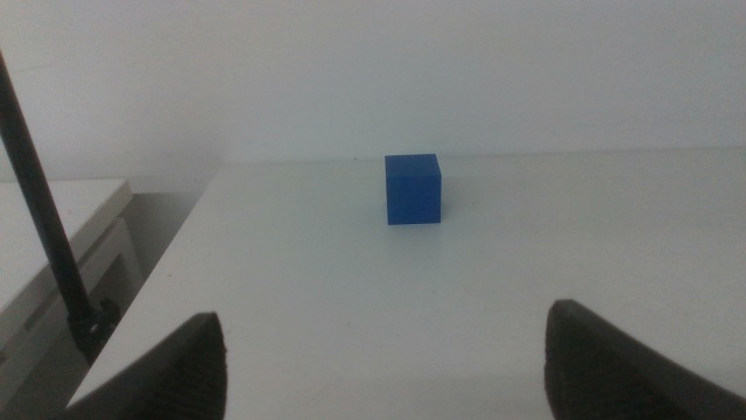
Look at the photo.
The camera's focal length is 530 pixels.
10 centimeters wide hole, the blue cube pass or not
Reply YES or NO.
YES.
